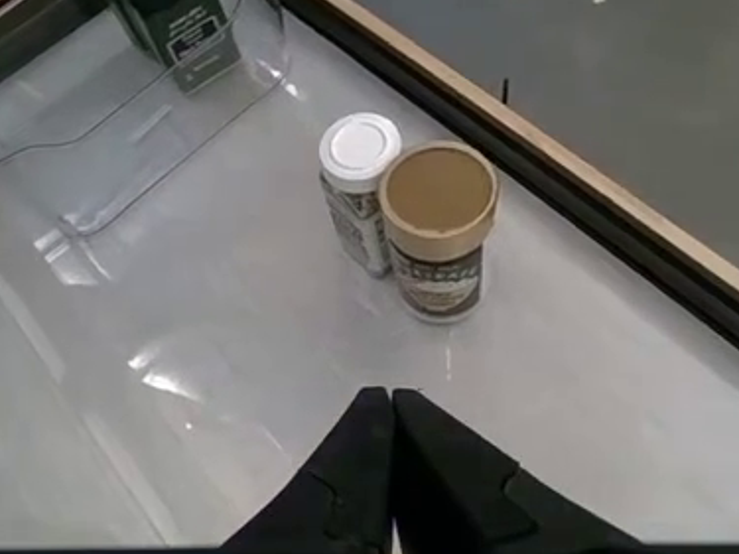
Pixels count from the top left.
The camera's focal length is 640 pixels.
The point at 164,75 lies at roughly 539 mm from the camera.
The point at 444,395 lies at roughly 384 mm from the camera.
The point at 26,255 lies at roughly 472 mm from the camera.
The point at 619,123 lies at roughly 1417 mm from the camera.
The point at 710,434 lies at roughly 357 mm from the camera.
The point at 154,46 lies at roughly 508 mm from the camera.
